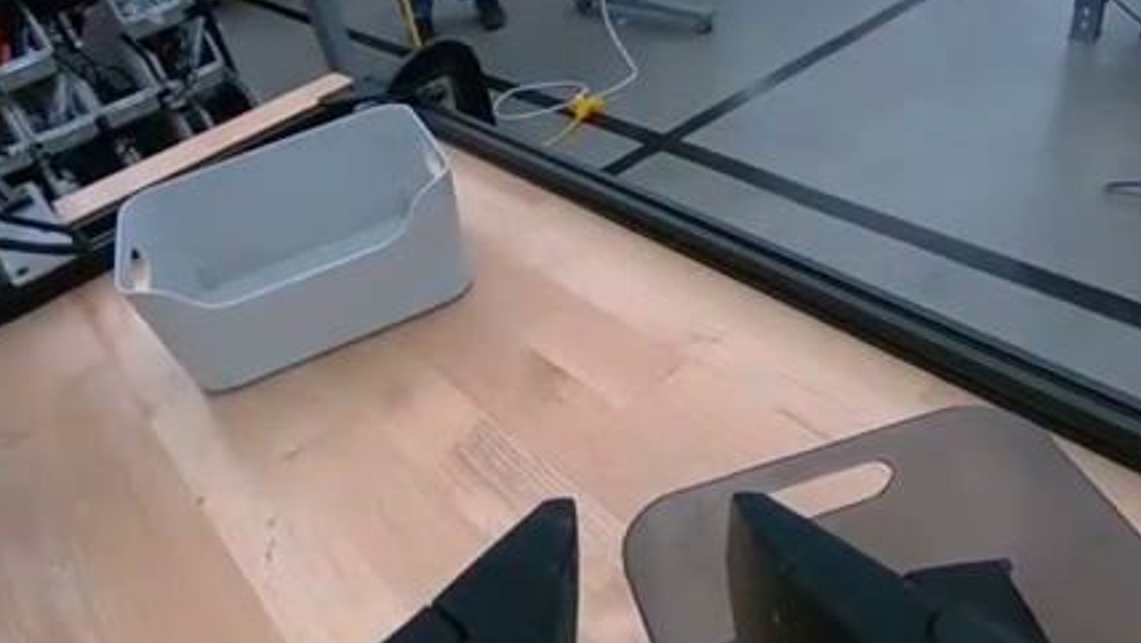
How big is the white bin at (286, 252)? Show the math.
Actual size ≈ 18.0 cm
Opposite edges: (136, 309), (451, 191)
Size in pixels = √((451 − 136)² + (309 − 191)²) = 336 px
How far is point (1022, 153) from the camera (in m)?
2.005
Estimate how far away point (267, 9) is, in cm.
378.0
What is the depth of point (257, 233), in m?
0.586
